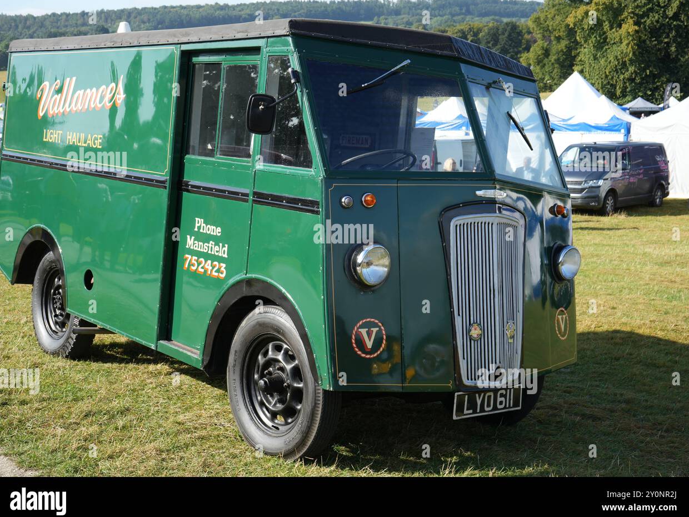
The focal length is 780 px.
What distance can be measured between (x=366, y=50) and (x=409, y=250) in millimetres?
1292

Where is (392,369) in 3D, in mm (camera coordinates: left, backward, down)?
(-279, -4510, 644)

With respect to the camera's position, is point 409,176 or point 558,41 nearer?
point 409,176

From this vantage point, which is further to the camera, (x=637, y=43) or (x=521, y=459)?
(x=637, y=43)

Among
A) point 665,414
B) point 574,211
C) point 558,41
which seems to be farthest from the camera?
point 558,41

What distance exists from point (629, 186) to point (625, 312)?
13154 millimetres

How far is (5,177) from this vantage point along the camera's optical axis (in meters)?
7.82

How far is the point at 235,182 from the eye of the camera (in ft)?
16.8

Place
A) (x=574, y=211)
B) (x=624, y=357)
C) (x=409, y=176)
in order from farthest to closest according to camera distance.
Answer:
(x=574, y=211) → (x=624, y=357) → (x=409, y=176)

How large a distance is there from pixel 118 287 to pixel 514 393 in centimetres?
317

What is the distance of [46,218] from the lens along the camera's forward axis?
7.09 meters

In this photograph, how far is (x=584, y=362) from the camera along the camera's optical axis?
25.1 feet

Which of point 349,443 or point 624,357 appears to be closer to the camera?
point 349,443

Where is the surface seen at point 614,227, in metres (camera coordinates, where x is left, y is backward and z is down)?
(-6.50, -18.73, -0.76)

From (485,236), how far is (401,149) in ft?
2.48

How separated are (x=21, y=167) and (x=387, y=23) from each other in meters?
4.08

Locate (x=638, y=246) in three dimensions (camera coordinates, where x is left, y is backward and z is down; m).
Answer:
(-5.87, -15.53, -0.24)

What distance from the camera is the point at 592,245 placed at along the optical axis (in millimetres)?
15461

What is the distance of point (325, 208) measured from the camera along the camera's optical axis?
440 centimetres

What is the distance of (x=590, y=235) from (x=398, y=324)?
532 inches

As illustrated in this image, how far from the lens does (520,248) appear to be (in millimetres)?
5041

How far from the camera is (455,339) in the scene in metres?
4.69

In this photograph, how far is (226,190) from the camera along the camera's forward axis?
5176mm
